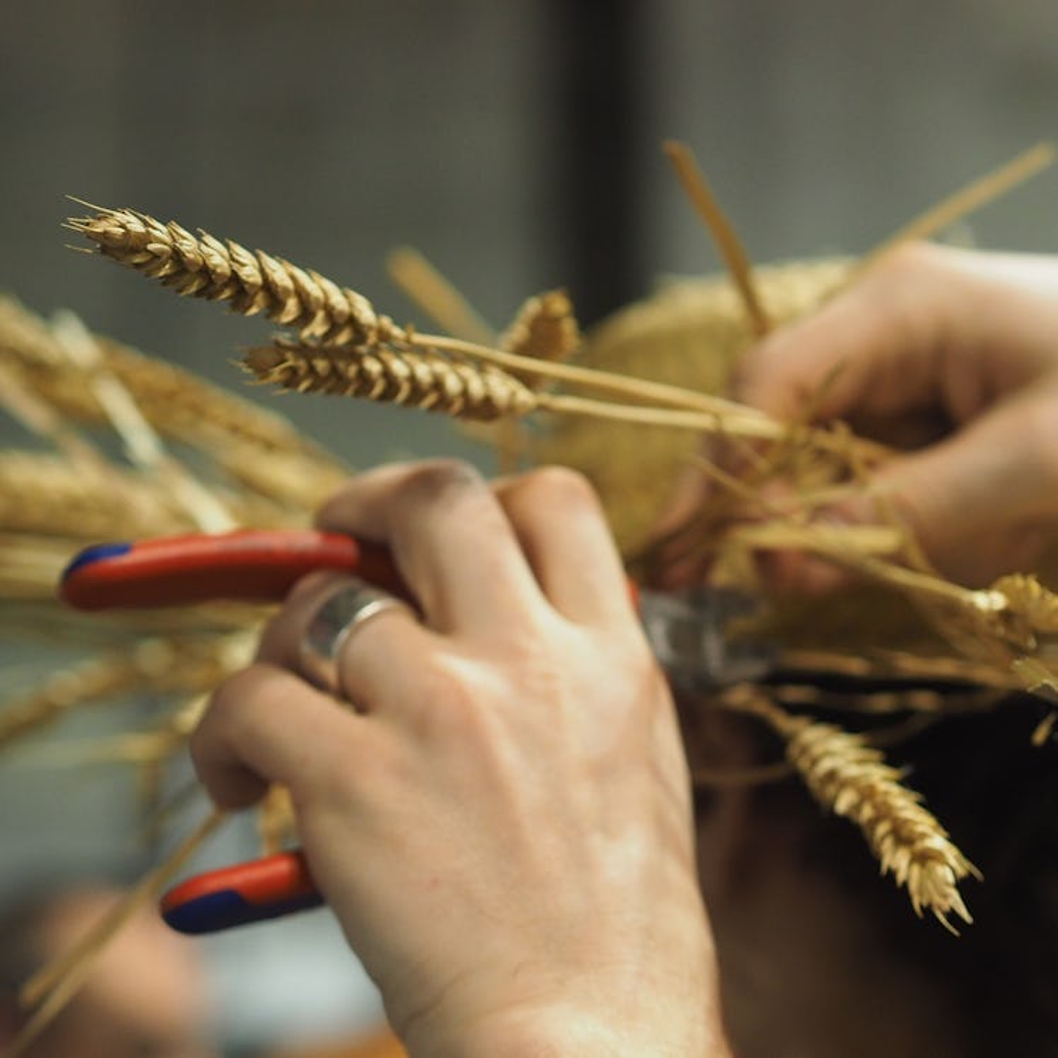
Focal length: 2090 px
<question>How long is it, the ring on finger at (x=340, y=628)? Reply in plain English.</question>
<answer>Somewhere around 2.4 centimeters.</answer>
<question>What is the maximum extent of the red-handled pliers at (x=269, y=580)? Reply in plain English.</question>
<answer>About 15.1 centimeters, I think.</answer>
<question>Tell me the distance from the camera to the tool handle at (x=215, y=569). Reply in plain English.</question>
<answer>The camera is 45.1 centimeters from the tool handle at (x=215, y=569).</answer>
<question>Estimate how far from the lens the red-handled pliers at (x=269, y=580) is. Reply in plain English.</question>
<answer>It's roughly 46.3 centimeters from the lens.</answer>
